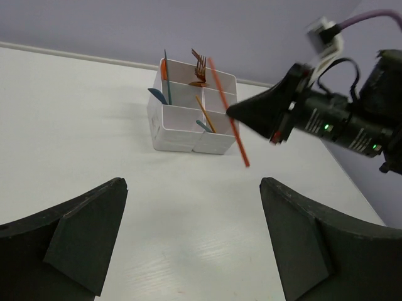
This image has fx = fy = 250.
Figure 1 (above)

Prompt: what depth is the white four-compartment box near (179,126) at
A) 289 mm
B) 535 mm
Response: B

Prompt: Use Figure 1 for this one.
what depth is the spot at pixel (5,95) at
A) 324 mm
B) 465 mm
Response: B

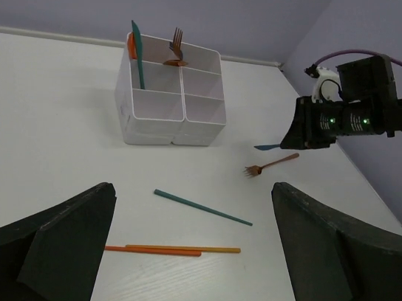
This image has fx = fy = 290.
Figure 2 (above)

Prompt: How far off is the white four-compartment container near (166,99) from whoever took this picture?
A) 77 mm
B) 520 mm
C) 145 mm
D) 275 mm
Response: B

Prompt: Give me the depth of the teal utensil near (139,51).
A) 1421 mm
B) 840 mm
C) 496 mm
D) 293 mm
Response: C

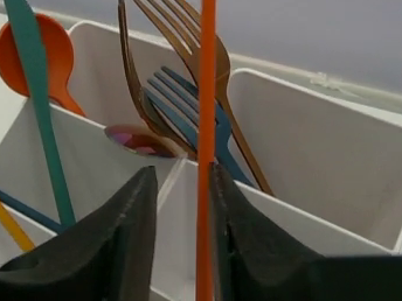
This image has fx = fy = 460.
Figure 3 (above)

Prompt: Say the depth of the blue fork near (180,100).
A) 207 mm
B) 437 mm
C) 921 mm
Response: A

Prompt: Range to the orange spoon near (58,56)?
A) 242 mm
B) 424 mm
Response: A

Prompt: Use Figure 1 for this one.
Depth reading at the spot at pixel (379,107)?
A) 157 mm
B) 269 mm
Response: B

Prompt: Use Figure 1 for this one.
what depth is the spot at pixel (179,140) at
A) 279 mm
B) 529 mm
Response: B

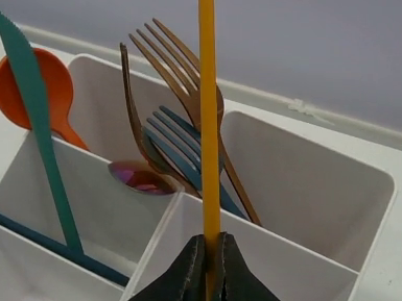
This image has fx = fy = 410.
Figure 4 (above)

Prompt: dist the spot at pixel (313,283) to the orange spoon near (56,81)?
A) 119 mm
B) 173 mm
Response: B

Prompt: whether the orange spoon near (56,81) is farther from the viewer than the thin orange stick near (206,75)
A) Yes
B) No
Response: A

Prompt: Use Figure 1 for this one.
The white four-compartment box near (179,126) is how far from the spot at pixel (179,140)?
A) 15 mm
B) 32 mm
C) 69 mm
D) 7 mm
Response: B

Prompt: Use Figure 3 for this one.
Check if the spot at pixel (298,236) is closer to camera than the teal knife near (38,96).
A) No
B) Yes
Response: B

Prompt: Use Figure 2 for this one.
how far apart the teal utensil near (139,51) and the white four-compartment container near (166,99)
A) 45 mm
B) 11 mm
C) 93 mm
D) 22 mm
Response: C

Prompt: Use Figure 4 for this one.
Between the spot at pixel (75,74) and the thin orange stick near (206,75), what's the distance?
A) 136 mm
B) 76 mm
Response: A

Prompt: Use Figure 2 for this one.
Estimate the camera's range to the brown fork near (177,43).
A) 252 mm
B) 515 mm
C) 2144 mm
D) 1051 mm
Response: B

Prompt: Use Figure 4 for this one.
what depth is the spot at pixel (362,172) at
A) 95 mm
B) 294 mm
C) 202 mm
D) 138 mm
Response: C

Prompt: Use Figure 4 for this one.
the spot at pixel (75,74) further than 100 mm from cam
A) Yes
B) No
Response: A

